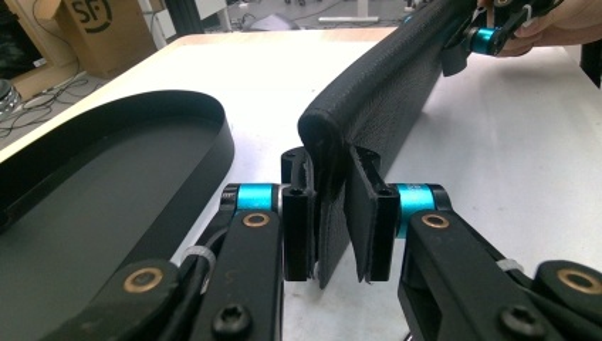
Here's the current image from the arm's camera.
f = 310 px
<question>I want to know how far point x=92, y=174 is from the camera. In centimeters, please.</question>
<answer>25.2 centimeters.</answer>
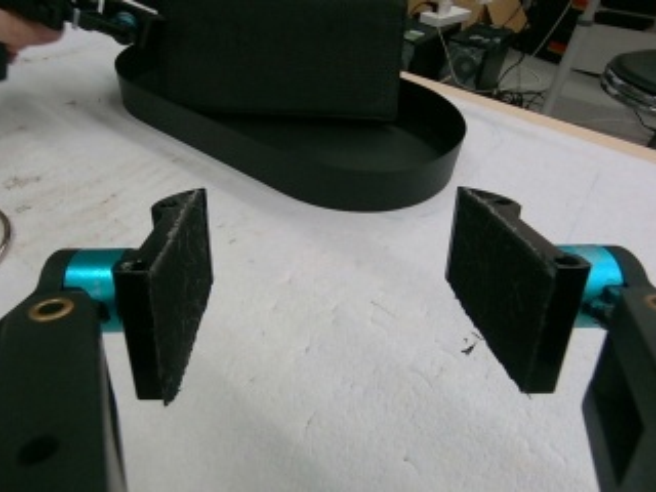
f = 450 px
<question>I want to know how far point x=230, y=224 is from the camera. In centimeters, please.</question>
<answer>25.4 centimeters.</answer>
